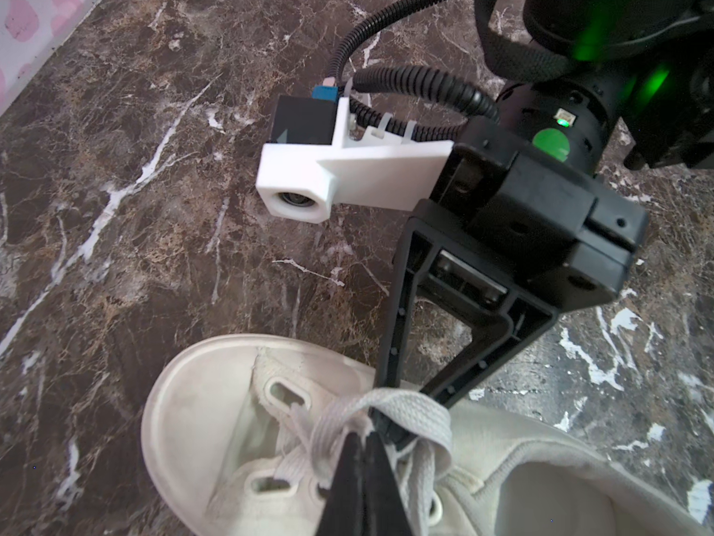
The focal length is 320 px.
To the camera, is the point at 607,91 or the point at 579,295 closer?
the point at 579,295

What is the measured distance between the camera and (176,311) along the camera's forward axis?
0.217 meters

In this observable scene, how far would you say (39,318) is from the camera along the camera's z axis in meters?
0.208

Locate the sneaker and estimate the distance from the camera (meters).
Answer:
[194, 428], 0.147 meters

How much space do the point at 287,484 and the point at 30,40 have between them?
44.0 centimetres

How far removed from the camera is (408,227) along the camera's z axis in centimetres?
12.6

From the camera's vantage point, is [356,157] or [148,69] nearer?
[356,157]

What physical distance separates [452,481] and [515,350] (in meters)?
0.053

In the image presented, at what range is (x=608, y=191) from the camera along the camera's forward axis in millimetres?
98

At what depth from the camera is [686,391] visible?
220 mm

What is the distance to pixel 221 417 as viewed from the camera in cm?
14.9

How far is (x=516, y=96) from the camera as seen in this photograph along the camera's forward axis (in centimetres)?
14.5

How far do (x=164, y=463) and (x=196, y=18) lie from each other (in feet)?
1.280

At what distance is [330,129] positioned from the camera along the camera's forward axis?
0.461ft

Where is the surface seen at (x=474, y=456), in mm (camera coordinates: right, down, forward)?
(47, 70, 126)

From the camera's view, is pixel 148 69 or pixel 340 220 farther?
pixel 148 69

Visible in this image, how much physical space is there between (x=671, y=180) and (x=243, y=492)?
0.420 meters

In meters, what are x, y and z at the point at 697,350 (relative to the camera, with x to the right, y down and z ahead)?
(0.255, 0.058, 0.233)
